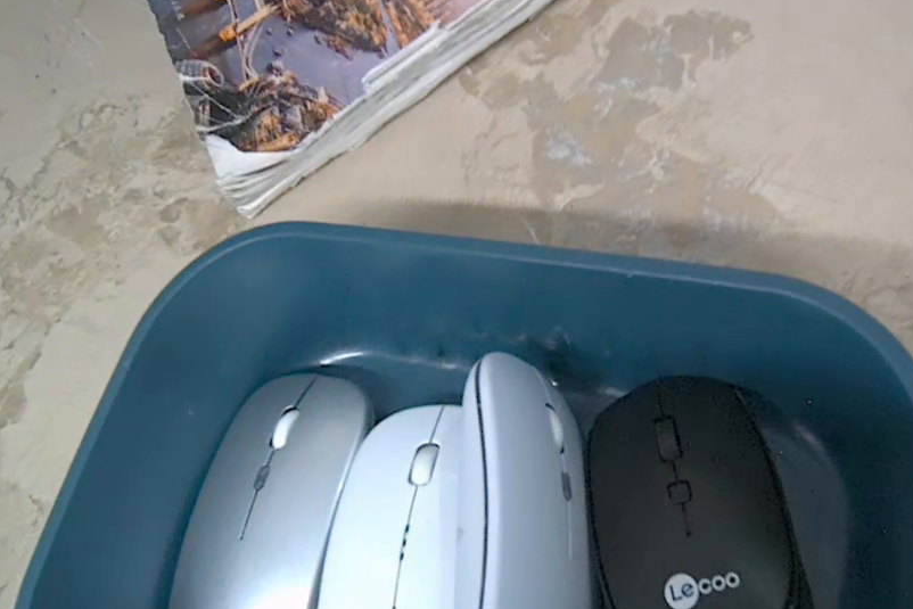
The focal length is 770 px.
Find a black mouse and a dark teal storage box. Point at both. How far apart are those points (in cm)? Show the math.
Black mouse: at (697, 544), depth ≈ 21.8 cm
Dark teal storage box: at (435, 252), depth ≈ 23.7 cm
Offset across the image ≈ 11.2 cm
Depth offset = 23.7 − 21.8 = 1.9 cm
Distance = √(offset across the image² + depth offset²) = √(11.2² + 1.9²) = 11.4 cm
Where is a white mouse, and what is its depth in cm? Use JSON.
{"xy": [395, 590], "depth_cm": 23.4}
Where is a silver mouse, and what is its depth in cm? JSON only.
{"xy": [264, 533], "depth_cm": 25.9}
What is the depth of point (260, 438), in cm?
27.5
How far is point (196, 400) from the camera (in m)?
0.274
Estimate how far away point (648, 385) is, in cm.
25.5
